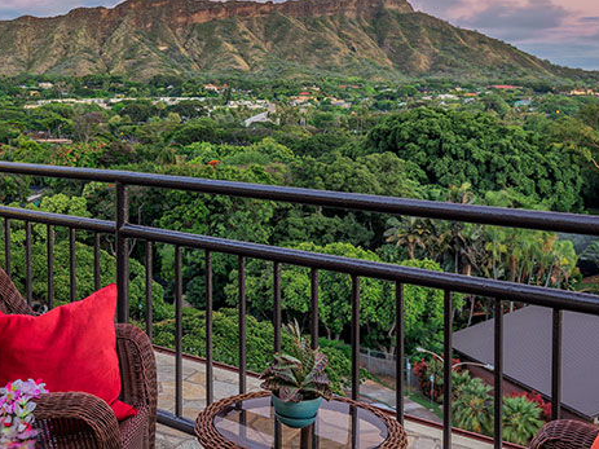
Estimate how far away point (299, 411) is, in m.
1.766
